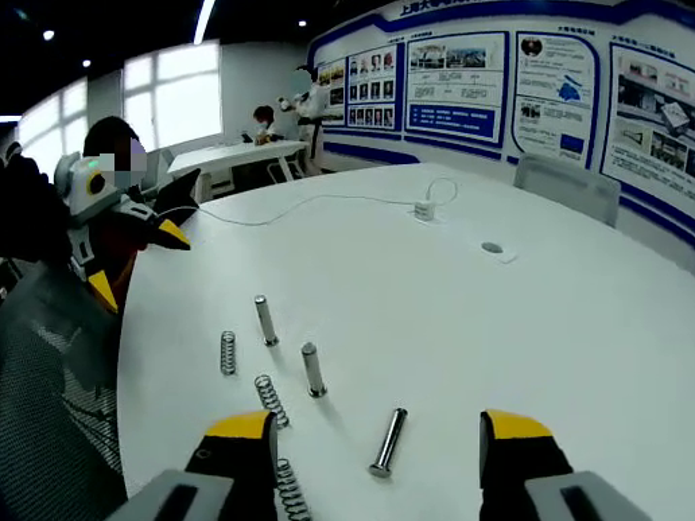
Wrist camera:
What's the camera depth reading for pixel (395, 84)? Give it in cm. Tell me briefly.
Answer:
Depth: 263.3 cm.
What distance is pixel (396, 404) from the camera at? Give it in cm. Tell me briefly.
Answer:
21.6 cm, roughly.
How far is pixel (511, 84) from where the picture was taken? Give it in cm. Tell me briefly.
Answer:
About 159.6 cm.
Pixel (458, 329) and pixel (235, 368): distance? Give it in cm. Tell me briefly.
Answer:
~24.1 cm
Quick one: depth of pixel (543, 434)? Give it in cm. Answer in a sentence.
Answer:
The camera is 6.4 cm from pixel (543, 434).
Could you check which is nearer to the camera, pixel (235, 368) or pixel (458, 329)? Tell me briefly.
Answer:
Pixel (235, 368), I think.
